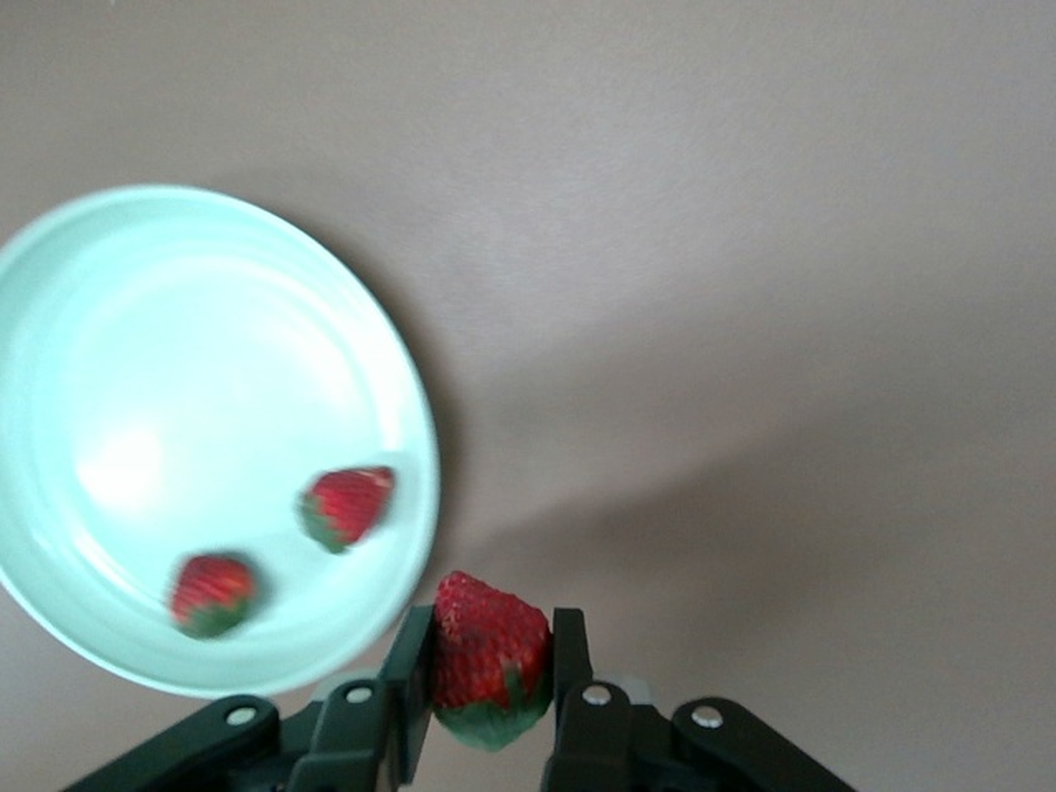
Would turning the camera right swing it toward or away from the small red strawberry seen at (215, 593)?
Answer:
Away from
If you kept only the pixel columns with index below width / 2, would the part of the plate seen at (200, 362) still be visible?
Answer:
Yes
